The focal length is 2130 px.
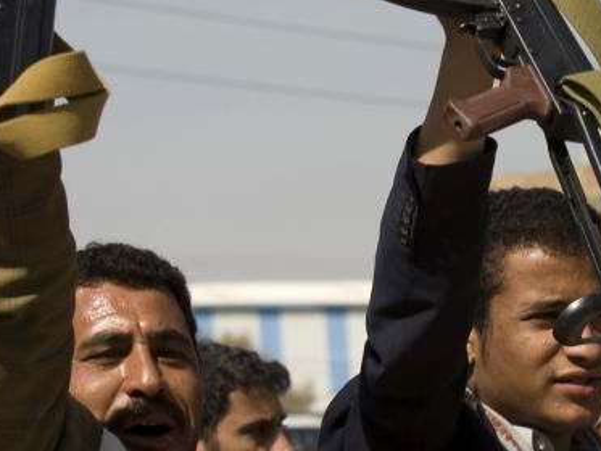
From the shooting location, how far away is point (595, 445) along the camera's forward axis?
4133mm

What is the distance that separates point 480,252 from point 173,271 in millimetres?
1010

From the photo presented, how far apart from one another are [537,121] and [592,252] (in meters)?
0.24

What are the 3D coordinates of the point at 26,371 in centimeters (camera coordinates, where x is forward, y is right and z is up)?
(320, -40, -21)

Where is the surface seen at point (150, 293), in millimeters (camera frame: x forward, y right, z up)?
(4154, -286, -131)

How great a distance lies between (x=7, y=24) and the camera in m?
3.20

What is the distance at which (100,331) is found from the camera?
13.4 feet

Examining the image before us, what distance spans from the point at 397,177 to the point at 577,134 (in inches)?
12.6

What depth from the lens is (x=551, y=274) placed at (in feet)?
13.2

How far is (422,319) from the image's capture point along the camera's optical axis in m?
3.40

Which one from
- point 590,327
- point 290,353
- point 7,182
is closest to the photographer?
point 7,182

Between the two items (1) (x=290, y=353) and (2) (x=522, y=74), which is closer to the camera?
(2) (x=522, y=74)

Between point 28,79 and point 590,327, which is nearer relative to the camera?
point 28,79

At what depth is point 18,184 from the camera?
3083 mm

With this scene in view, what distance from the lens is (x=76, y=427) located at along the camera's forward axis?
3594 millimetres

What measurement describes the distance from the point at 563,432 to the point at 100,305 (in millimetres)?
908

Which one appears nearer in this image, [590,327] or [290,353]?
[590,327]

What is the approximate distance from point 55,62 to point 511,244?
1.26 meters

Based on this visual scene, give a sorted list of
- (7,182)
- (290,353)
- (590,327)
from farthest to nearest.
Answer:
(290,353), (590,327), (7,182)

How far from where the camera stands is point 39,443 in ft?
11.0

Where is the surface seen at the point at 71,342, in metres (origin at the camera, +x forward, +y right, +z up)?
(3.27, -0.34, -0.17)

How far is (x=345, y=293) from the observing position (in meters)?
28.6

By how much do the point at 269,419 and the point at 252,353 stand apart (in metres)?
0.36
